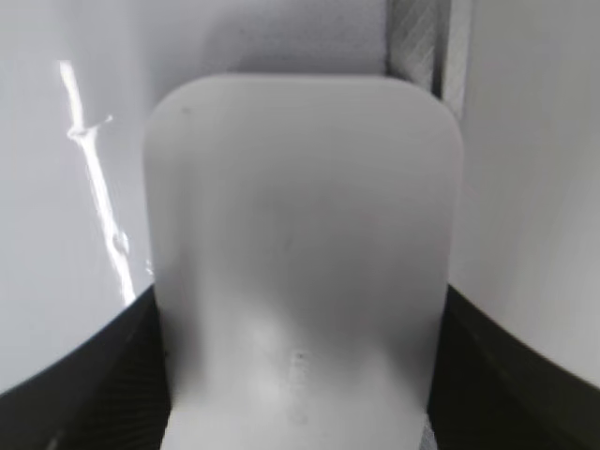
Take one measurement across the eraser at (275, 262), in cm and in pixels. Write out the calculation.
Physical size ≈ 6.2 cm
Edges: (153, 262), (448, 262)
Apparent size = 448 − 153 = 295 px
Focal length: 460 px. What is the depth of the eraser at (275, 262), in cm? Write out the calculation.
Depth = focal length × physical size ÷ apparent size = 460 × 6.2 ÷ 295 = 9.7 cm
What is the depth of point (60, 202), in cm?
14.0
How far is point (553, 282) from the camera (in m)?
0.135
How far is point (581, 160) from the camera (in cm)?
11.8
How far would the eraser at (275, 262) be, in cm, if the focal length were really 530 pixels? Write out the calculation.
Depth = focal length × physical size ÷ apparent size = 530 × 6.2 ÷ 295 = 11.1 cm
